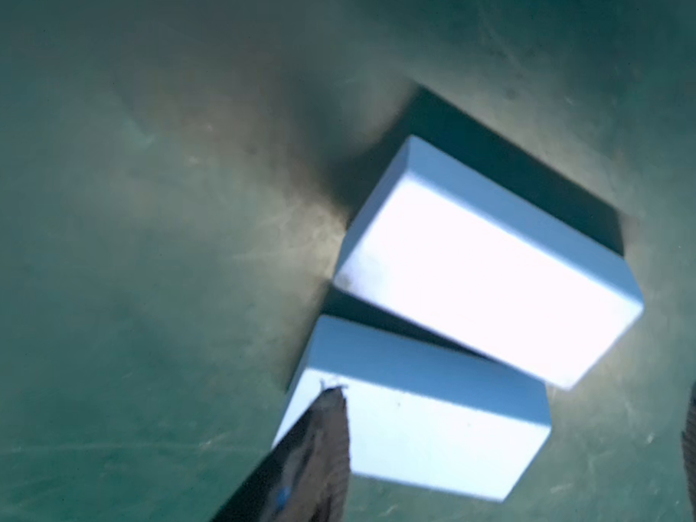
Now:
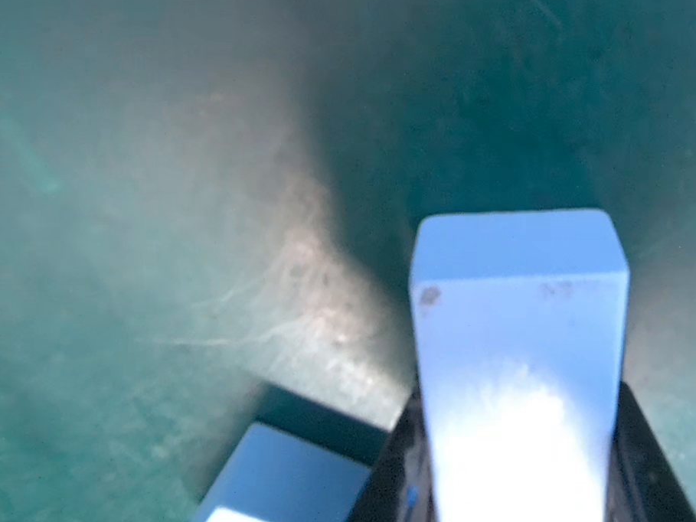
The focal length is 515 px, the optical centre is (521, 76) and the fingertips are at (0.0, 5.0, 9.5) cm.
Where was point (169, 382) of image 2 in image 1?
[252, 291]
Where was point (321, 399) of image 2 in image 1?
[363, 295]
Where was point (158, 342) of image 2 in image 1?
[240, 258]
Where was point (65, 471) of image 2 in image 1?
[179, 379]
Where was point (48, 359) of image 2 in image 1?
[158, 285]
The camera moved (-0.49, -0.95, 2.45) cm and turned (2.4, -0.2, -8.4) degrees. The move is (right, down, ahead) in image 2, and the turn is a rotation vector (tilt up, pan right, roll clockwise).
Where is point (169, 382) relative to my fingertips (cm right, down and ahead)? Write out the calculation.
Same point in image 1: (252, 291)
Lens distortion: small
Corrected for the turn = (252, 291) rotated by (-2.4, 0.2, 8.4) degrees = (219, 274)
Shift in y = 274 − 382 = -108 px
Pixels from centre = 274 − 76 = 198 px
Depth = (focal length × move down − pixels from centre × move ahead) / shift = (515 × (-0.95) − 198 × 2.45) / (-108) = (-489.25 − 485.1) / (-108) = -974.35 / (-108) = 9.0 cm
Right of the camera ≈ -6.2 cm
Down from the camera ≈ 5.0 cm
From the fingertips = (right, down, depth) − fingertips = (-6.2, 5.0, 9.0) − (0.0, 5.0, 9.5) = (-6.2, 0.0, -0.5) cm
Between the fingers? no
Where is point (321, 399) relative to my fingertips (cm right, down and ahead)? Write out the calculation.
Same point in image 1: (363, 295)
Lens distortion: small
Corrected for the turn = (363, 295) rotated by (-2.4, 0.2, 8.4) degrees = (330, 295)
Shift in y = 295 − 399 = -104 px
Pixels from centre = 295 − 76 = 219 px
Depth = (focal length × move down − pixels from centre × move ahead) / shift = (515 × (-0.95) − 219 × 2.45) / (-104) = (-489.25 − 536.55) / (-104) = -1025.8 / (-104) = 9.9 cm
Right of the camera ≈ -3.8 cm
Down from the camera ≈ 5.8 cm
From the fingertips = (right, down, depth) − fingertips = (-3.8, 5.8, 9.9) − (0.0, 5.0, 9.5) = (-3.8, 0.8, 0.4) cm
Between the fingers? maybe
